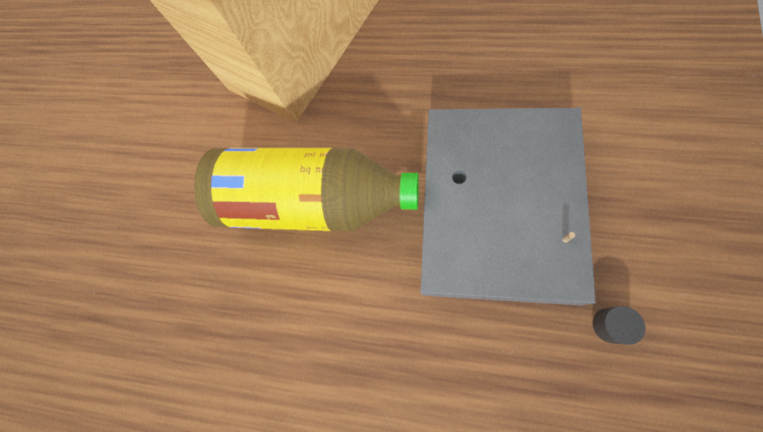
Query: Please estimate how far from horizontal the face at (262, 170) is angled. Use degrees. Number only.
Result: 5
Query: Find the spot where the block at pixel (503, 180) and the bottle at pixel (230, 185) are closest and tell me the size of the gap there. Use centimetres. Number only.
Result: 0.6
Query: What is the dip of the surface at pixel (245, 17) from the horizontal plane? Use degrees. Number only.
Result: 90
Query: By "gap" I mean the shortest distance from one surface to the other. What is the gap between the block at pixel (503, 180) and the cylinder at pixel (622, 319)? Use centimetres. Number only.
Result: 1.2
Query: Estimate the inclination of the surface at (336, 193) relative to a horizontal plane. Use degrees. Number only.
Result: 24
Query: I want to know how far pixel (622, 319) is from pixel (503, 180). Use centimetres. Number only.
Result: 13.3
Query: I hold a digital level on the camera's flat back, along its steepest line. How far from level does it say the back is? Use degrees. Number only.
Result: 18
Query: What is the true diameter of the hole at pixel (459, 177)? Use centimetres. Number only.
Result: 1.2
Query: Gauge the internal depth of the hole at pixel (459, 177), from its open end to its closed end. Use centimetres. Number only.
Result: 2.0
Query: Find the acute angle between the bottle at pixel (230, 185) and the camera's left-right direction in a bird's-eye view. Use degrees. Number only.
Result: 4
